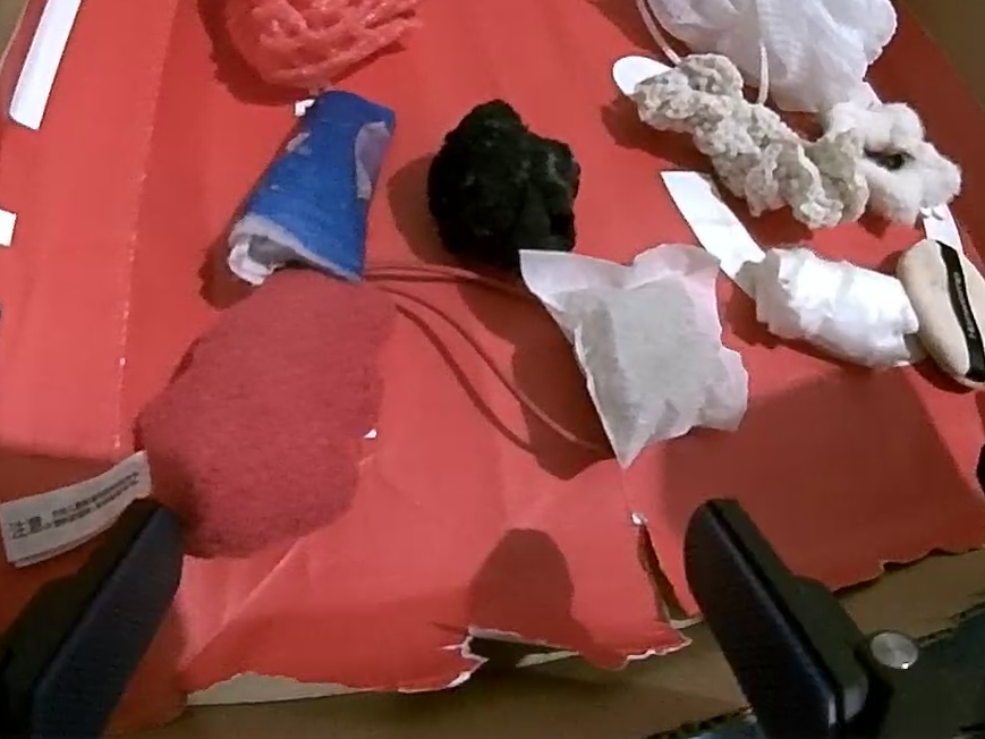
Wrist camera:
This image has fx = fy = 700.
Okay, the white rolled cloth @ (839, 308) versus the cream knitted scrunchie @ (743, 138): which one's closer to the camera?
the white rolled cloth
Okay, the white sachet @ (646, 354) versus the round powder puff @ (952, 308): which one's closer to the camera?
the white sachet
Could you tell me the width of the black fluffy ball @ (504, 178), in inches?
1.7 in
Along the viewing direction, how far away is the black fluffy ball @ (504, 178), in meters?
0.161 m
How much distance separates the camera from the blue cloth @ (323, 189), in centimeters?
15.9 cm
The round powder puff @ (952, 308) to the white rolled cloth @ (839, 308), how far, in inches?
2.2 in
